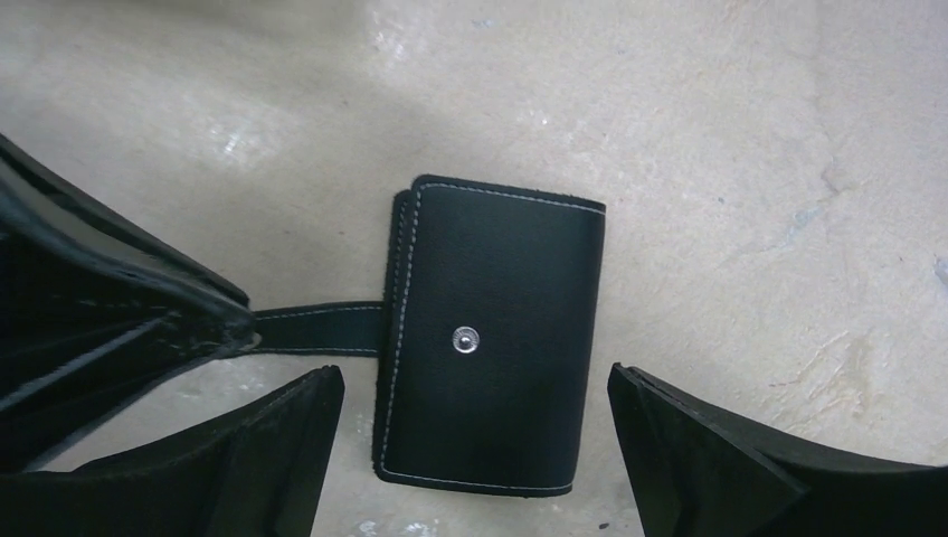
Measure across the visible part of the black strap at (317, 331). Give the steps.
True size: about 1.8 cm
Edge pixels: (317, 353), (319, 304)
Apparent size = sqrt((319 - 317)^2 + (353 - 304)^2) = 49 px
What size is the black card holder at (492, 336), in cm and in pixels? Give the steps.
True size: about 10.4 cm
Edge pixels: (468, 491), (503, 185)
Apparent size = sqrt((503 - 468)^2 + (491 - 185)^2) = 308 px
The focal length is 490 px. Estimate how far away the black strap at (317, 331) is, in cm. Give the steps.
Distance from the camera = focal length * true size / apparent size = 490 * 1.8 / 49 = 18.0 cm
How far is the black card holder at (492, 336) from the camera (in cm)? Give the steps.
Distance from the camera = focal length * true size / apparent size = 490 * 10.4 / 308 = 16.5 cm
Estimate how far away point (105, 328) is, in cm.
11.0
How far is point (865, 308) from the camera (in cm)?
20.4
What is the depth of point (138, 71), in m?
0.172
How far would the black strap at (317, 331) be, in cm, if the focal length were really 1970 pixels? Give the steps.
Distance from the camera = focal length * true size / apparent size = 1970 * 1.8 / 49 = 72.4 cm
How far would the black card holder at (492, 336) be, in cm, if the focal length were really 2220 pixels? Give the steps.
Distance from the camera = focal length * true size / apparent size = 2220 * 10.4 / 308 = 75.0 cm
